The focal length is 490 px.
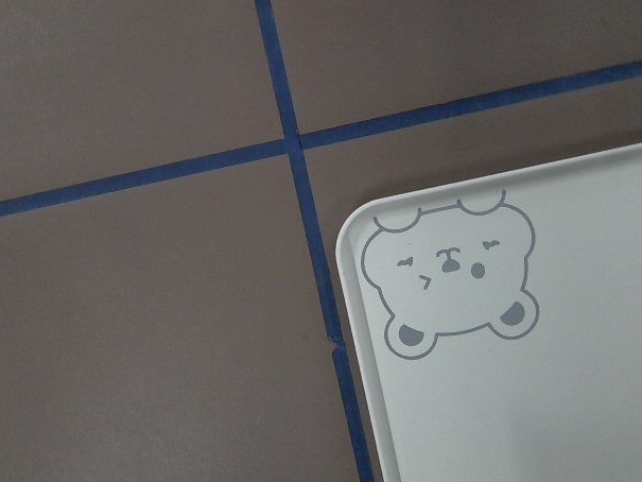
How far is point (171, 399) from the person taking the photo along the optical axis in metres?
0.338

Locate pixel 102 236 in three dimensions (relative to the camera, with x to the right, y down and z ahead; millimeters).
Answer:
(-144, -3, 328)

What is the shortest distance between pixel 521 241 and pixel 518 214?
0.057ft

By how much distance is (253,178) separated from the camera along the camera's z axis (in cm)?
32.0

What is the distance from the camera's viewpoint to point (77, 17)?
1.024ft

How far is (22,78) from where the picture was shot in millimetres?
318

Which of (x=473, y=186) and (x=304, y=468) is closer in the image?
(x=473, y=186)

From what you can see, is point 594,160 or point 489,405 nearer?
point 594,160

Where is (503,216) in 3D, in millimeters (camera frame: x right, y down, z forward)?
(117, -16, 314)

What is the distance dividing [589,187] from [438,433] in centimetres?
18.7

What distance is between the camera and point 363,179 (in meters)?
0.318

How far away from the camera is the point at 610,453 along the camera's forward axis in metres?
0.325

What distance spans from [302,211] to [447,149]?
0.101m

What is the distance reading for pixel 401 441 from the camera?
0.330 metres

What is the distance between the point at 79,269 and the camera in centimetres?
33.1

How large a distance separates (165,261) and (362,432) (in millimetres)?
175

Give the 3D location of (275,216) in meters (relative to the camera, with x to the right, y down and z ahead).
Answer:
(-0.030, -0.016, 0.322)

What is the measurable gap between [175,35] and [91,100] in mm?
68

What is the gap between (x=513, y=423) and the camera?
32.6cm

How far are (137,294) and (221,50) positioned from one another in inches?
6.62
